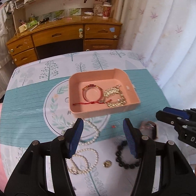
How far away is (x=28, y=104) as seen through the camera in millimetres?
248

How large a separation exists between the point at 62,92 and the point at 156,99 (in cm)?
33.2

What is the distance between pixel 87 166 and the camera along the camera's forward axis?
0.586ft

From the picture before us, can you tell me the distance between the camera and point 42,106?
0.825 ft

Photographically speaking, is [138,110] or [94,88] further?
[94,88]

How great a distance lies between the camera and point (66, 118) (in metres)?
0.241

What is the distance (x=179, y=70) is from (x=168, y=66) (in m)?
0.089

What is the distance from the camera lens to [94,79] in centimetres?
30.4

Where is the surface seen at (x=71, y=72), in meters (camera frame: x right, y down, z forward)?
(-0.099, -0.094, 0.330)

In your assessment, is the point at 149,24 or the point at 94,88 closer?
the point at 94,88

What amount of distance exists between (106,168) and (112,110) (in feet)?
0.496

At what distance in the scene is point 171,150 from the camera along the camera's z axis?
47mm

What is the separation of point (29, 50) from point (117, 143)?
103.1 cm

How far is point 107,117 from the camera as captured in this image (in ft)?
0.823

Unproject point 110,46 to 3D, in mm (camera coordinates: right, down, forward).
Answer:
(126, -526, 841)

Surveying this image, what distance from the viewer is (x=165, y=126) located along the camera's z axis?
238 millimetres

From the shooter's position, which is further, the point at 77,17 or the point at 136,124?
the point at 77,17
